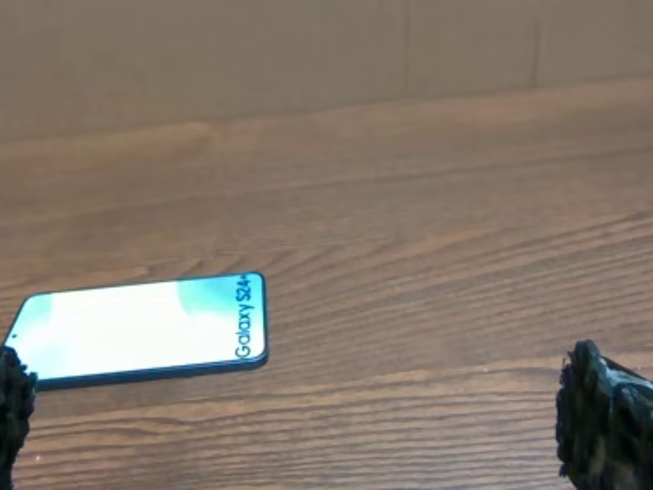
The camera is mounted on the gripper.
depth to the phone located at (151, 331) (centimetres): 33.7
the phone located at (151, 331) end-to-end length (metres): 0.157
